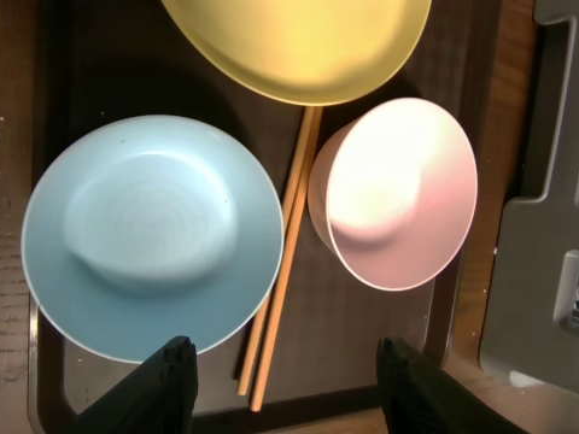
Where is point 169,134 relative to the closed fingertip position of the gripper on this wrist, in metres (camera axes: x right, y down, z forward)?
(-0.060, -0.077, 0.107)

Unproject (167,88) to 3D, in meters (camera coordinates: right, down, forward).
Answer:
(-0.069, -0.073, 0.220)

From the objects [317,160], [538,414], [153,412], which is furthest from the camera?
[538,414]

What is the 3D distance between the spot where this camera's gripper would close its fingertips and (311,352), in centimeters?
20.4

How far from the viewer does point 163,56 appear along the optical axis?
8.55 inches

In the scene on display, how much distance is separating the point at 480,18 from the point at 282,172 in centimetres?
20.9

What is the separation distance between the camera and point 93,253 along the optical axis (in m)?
0.212

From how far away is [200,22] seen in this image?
8.37 inches

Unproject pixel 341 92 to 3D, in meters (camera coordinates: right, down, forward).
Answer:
(0.032, -0.076, 0.239)

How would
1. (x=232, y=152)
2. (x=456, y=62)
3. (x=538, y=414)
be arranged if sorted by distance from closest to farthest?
(x=232, y=152), (x=456, y=62), (x=538, y=414)

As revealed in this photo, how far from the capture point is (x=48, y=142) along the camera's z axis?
7.88 inches

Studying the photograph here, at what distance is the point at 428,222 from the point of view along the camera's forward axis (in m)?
0.283

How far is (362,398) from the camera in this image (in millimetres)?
312

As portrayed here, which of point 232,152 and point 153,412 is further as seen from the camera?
point 232,152

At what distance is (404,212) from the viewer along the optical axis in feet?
0.968

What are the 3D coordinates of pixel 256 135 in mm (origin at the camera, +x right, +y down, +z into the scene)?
(-21, -51, 246)

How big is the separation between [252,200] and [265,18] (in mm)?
110

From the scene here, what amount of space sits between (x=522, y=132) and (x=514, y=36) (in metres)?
0.081

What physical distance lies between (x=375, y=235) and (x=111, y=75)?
201mm

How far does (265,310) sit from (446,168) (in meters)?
0.158

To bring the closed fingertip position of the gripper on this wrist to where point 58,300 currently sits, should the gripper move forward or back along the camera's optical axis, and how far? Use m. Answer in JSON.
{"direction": "forward", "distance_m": 0.083}

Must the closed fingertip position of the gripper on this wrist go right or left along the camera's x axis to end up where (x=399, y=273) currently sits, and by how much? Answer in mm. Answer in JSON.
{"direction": "right", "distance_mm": 76}

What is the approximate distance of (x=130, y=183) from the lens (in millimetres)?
216

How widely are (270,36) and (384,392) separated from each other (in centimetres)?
20.9

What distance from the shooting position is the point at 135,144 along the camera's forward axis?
208 millimetres

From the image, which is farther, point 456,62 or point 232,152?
point 456,62

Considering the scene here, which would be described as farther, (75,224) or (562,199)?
(562,199)
